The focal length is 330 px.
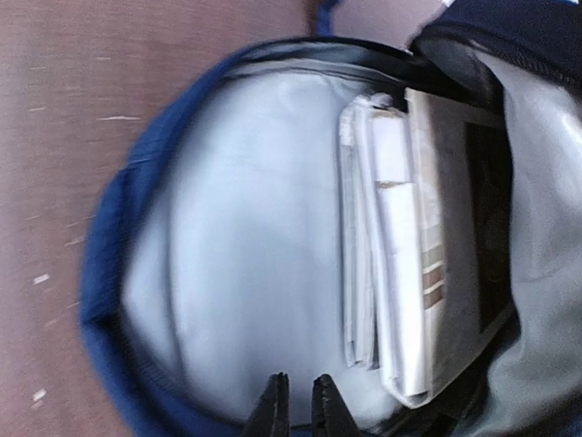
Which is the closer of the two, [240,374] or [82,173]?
[82,173]

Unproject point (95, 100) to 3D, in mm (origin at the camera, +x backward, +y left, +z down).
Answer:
(-141, 101, -60)

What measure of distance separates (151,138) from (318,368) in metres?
0.16

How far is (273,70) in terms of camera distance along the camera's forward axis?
191 mm

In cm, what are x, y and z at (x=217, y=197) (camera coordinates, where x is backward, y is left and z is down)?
(-17.3, 3.9, -1.1)

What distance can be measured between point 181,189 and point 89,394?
0.400ft

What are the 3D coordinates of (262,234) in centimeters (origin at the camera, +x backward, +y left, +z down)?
(-18.4, 1.6, 0.9)

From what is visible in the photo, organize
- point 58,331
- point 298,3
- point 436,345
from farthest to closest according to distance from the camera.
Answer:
point 298,3
point 436,345
point 58,331

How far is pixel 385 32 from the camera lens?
303 mm

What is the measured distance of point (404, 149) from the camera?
0.15 m

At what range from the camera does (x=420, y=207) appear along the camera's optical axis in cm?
14.7

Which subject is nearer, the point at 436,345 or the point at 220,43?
the point at 436,345

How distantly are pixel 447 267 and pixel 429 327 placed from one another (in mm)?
32

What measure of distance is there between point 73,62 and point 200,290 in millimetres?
139

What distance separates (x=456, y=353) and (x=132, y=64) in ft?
0.80

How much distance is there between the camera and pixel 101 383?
0.14 meters

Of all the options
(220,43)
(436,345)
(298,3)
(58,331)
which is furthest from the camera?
(298,3)

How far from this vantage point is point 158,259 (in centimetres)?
15.6

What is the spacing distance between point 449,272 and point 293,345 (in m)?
0.10

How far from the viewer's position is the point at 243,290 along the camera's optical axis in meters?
0.17

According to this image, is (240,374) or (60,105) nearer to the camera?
(60,105)

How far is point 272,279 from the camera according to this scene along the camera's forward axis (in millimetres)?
183

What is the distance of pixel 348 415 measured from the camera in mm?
68
